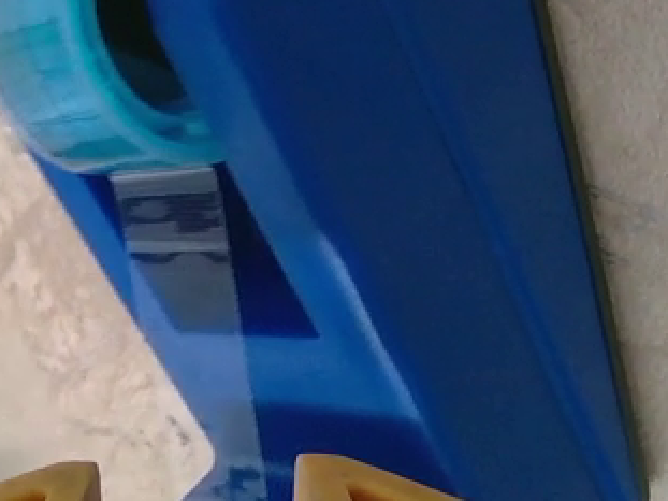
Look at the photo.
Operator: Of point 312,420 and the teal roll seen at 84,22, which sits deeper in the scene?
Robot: point 312,420
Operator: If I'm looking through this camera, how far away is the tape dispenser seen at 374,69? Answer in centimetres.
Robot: 10.4
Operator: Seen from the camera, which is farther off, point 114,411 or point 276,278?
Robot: point 114,411
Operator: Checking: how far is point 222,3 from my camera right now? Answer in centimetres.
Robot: 8.9
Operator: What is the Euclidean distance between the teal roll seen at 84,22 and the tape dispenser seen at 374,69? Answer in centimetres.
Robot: 3.6
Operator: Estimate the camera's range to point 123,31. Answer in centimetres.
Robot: 9.4
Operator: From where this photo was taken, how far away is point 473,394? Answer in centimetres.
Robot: 11.8
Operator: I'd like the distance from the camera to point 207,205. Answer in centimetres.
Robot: 10.4
